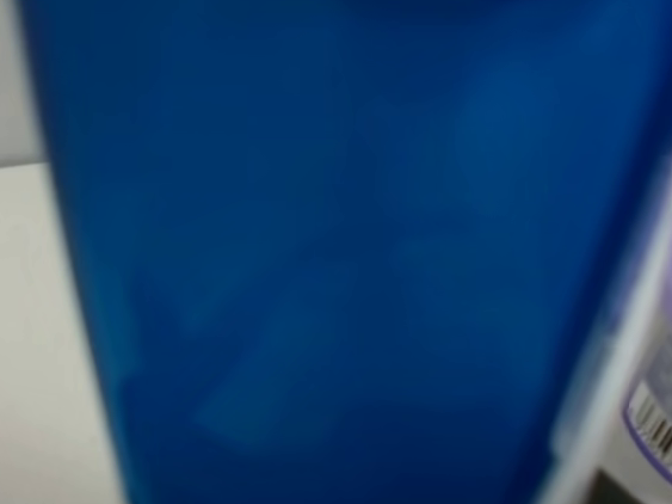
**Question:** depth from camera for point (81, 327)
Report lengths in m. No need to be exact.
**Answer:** Looks like 0.21 m.

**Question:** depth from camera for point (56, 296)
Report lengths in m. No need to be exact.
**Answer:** Looks like 0.21 m.

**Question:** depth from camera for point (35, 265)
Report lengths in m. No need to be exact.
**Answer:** Looks like 0.22 m.

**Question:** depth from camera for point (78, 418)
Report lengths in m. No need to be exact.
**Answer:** Looks like 0.18 m.

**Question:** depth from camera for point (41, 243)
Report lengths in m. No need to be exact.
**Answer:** Looks like 0.23 m.

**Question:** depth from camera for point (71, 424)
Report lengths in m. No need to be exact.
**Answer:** Looks like 0.18 m.

